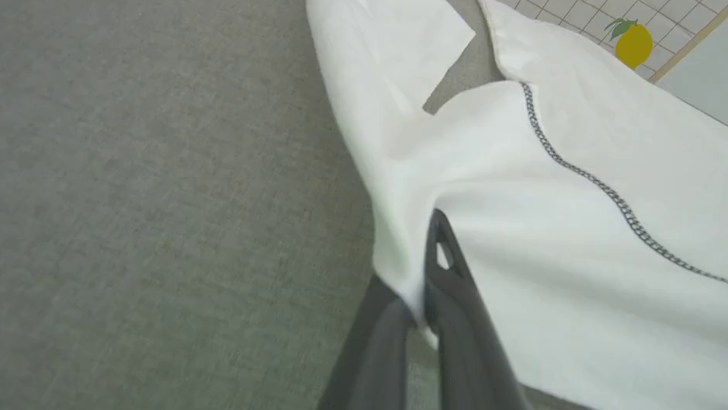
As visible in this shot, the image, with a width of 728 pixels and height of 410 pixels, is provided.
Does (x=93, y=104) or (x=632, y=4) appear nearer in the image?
(x=93, y=104)

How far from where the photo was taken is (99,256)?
0.132 m

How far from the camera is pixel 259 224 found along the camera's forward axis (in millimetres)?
150

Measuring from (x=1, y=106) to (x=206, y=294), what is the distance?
0.109 m

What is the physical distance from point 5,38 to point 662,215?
0.336 metres

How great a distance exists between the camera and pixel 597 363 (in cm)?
14.5

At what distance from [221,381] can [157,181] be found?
76 mm

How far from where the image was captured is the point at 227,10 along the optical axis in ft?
0.684

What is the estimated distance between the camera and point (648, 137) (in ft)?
0.819

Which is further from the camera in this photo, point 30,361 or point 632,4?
point 632,4

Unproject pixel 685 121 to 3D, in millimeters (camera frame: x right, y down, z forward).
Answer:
(263, -68, 279)

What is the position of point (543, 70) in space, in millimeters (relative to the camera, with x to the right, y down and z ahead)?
(127, -96, 255)

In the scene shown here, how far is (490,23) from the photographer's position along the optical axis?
27.7cm

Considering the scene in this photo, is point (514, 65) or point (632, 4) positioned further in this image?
point (632, 4)

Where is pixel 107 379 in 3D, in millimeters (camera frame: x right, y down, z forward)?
(-74, 50, 117)

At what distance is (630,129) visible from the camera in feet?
0.815

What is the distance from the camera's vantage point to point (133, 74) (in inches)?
6.79

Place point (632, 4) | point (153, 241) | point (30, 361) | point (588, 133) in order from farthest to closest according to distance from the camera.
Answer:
point (632, 4)
point (588, 133)
point (153, 241)
point (30, 361)

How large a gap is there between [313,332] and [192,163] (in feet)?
0.265

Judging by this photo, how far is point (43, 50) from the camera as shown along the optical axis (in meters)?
0.169

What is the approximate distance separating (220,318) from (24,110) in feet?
0.367

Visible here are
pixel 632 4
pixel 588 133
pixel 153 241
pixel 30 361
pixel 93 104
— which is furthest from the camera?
pixel 632 4

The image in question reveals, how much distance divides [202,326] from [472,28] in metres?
0.258
